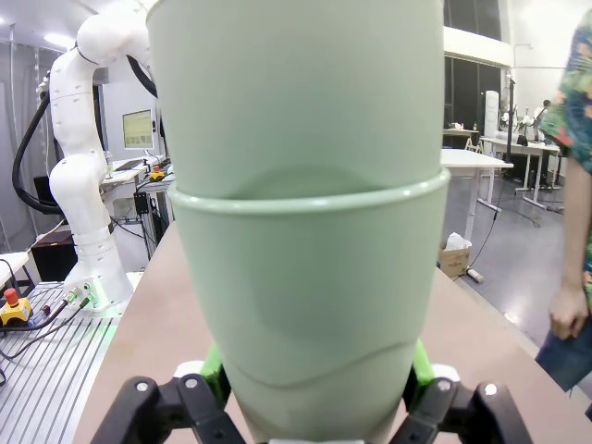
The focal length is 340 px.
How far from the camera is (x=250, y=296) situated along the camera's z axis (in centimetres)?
6.7

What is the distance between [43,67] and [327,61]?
5128mm

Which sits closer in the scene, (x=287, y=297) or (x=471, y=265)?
(x=287, y=297)

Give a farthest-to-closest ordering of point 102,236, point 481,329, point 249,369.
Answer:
point 102,236 → point 481,329 → point 249,369

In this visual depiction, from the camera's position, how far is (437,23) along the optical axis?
53 mm

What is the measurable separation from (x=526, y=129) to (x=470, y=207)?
3.25m

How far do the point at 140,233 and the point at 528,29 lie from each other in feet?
22.02

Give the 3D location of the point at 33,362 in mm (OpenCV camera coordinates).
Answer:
(-599, 293, 547)

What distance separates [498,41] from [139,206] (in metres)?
6.68

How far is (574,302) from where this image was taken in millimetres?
438

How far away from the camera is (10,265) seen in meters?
0.77

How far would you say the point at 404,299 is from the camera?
0.231ft

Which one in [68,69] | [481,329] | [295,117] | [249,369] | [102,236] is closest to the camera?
[295,117]

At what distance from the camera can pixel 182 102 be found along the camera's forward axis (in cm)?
5.5

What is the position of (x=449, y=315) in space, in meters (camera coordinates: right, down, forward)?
(0.246, 0.131, 0.479)

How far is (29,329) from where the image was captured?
0.62m

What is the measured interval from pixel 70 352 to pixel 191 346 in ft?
1.31

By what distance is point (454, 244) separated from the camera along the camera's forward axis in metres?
2.33

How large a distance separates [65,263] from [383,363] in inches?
94.94

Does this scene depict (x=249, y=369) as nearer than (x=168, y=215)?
Yes

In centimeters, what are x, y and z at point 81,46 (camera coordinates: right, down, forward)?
(-45.7, -40.2, 52.1)

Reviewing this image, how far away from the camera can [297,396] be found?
80mm

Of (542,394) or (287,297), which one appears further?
(542,394)
